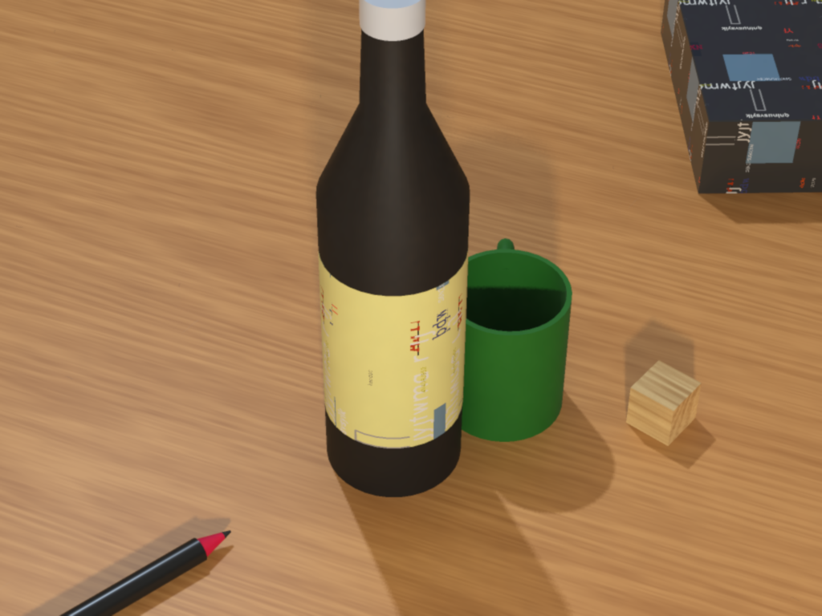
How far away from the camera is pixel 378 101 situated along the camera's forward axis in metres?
0.793

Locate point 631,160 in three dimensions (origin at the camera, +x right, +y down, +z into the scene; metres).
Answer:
(0.150, -0.100, 1.167)

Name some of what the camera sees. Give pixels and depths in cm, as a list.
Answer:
- cube (663, 403): 96.0 cm

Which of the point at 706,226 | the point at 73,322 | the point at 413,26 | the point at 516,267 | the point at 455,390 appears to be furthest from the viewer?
the point at 706,226

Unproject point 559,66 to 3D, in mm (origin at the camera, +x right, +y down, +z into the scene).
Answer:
(108, -175, 1248)

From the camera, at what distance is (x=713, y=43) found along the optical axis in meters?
1.164

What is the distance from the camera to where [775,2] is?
120.2 centimetres

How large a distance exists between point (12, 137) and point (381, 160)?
18.12 inches

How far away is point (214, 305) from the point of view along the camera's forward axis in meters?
1.059

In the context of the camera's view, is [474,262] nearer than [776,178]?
Yes

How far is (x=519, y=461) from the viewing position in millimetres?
966

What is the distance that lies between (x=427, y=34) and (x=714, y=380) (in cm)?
39.7

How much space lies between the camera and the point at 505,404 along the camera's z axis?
956mm

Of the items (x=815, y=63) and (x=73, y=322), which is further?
(x=815, y=63)

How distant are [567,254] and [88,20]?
43.3cm

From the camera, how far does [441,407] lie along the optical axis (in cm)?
91.1

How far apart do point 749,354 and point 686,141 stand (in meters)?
0.206

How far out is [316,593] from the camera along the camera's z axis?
0.897m
